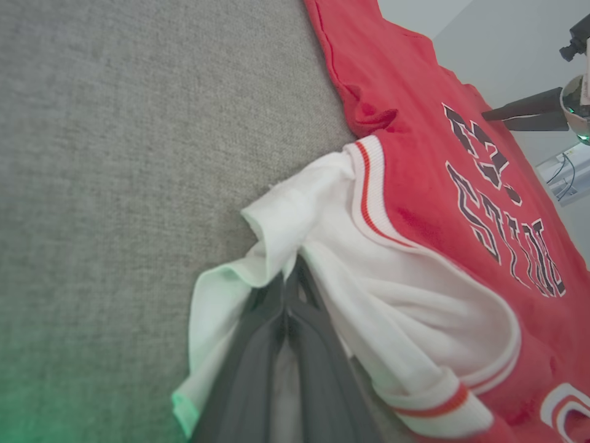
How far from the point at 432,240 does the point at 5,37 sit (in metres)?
0.17

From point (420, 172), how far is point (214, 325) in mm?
121

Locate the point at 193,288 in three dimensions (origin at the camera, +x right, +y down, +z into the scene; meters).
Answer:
(-0.026, 0.017, 0.078)

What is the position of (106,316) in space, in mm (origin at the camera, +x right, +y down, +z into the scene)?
(-42, 21, 65)

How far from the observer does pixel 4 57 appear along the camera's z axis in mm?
70

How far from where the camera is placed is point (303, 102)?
0.425 ft

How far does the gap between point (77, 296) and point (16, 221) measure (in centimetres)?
2.1

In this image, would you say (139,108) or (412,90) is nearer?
(139,108)

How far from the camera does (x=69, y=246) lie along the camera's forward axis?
0.07 metres

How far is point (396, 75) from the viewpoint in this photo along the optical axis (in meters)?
0.20

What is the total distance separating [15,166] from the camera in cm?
6.4

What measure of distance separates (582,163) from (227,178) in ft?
5.49

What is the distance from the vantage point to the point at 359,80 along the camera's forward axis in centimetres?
16.1

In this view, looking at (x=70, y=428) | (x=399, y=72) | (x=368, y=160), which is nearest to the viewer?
(x=70, y=428)

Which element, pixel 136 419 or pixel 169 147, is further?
pixel 169 147

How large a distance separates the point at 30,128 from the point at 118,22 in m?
0.05

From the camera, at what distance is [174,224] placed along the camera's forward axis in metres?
0.08

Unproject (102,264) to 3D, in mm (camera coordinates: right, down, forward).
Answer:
(-44, 10, 68)

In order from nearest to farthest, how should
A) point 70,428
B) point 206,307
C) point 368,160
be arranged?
point 70,428, point 206,307, point 368,160

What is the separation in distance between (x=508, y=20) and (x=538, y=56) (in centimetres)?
16.6

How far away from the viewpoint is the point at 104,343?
0.06 m

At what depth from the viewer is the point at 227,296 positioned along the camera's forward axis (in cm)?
8.1
